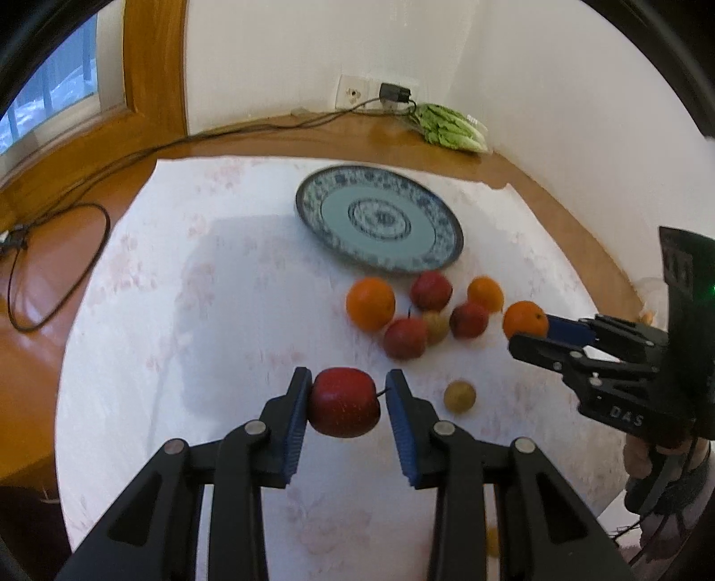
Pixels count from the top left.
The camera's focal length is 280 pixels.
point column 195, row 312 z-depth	7.0 in
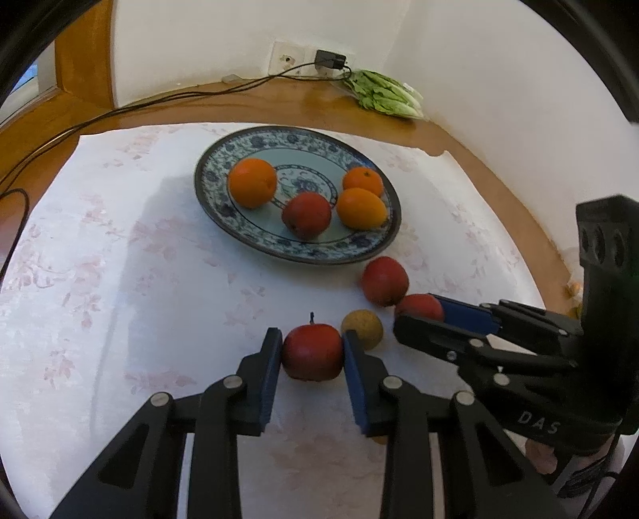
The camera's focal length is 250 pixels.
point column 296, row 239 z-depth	6.7 in
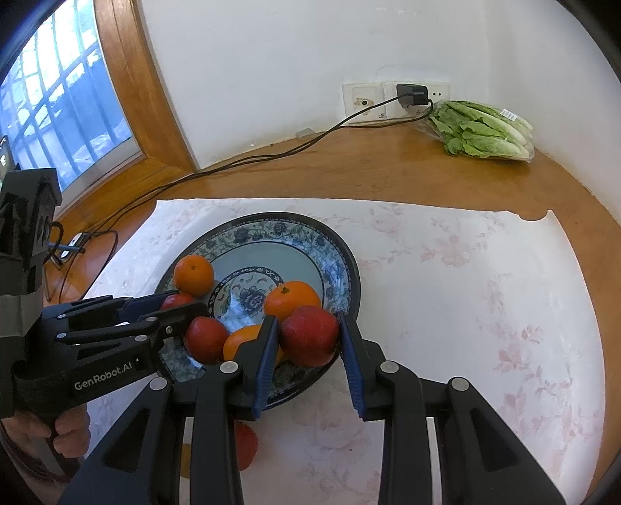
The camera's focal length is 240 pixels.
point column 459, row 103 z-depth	11.4 in
